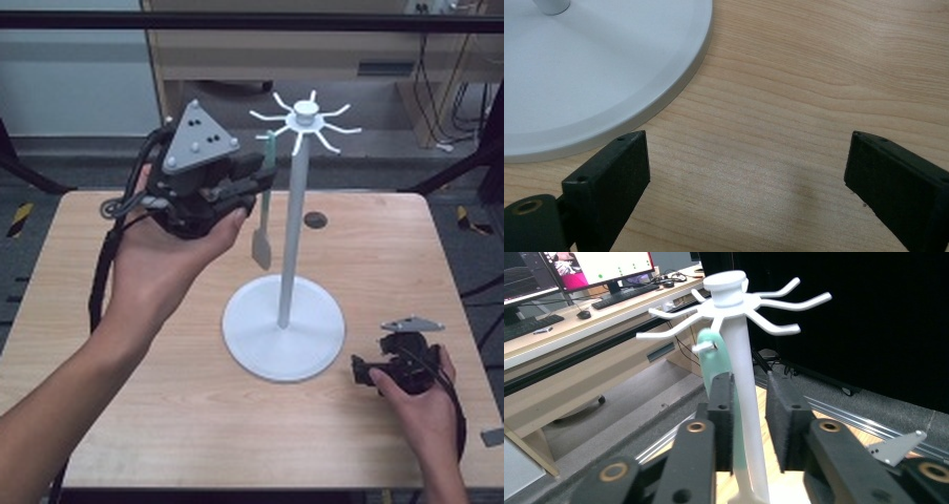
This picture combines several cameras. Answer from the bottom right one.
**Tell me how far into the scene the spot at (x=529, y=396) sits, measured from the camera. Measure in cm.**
113.4 cm

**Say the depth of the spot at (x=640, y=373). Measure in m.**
2.141 m

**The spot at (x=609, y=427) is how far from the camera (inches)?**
63.1 in

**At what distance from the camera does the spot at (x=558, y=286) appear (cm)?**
134.1 cm

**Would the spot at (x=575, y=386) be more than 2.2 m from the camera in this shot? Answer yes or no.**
no

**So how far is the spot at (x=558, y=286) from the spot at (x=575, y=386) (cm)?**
62.0 cm

